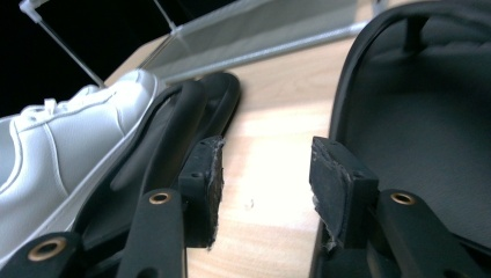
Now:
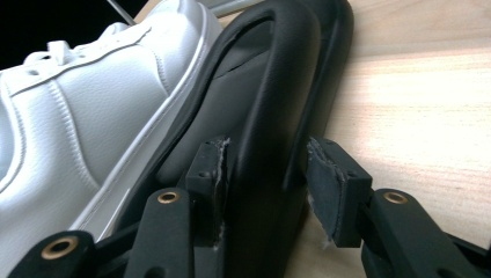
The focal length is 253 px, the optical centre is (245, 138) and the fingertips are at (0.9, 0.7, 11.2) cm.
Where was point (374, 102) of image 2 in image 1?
[246, 136]
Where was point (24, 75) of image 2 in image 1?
[27, 120]
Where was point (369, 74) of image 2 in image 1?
[245, 120]
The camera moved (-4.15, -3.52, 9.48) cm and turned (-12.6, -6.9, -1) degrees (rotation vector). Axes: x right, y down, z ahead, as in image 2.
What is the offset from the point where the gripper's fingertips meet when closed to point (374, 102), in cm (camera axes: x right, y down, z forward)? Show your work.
Same point in image 1: (246, 136)
Lens distortion: small
With the camera's turn undone = (246, 136) rotated by (12.6, 6.9, 1) degrees = (278, 79)
Shift in x = 278 - 374 = -96 px
Pixels from centre = 278 - 245 = 33 px
Depth = (focal length · move right - pixels from centre · move ahead) / shift = (253 · (-4.15) - 33 · 9.48) / (-96) = (-1049.95 - 312.84) / (-96) = -1362.79 / (-96) = 14.2 cm
Right of the camera = (x - centre x) · depth / focal length = (374 - 245) · 14.2 / 253 = 7.2 cm
Down from the camera = (y - centre y) · depth / focal length = (102 - 138) · 14.2 / 253 = -2.0 cm
Offset = (right, down, depth) - fingertips = (7.2, -2.0, 14.2) - (0.9, 0.7, 11.2) = (6.3, -2.7, 3.0) cm
Between the fingers? no
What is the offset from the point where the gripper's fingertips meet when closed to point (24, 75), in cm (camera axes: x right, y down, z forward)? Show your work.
Same point in image 1: (27, 120)
Lens distortion: small
With the camera's turn undone = (27, 120) rotated by (12.6, 6.9, 1) degrees = (69, 63)
Shift in x = 69 - 24 = 45 px
Pixels from centre = 69 - 245 = -176 px
Depth = (focal length · move right - pixels from centre · move ahead) / shift = (253 · (-4.15) - (-176) · 9.48) / 45 = (-1049.95 - (-1668.48)) / 45 = 618.53 / 45 = 13.7 cm
Right of the camera ≈ -12.1 cm
Down from the camera ≈ -3.5 cm
Offset = (right, down, depth) - fingertips = (-12.1, -3.5, 13.7) - (0.9, 0.7, 11.2) = (-13.0, -4.2, 2.5) cm
Between the fingers? no
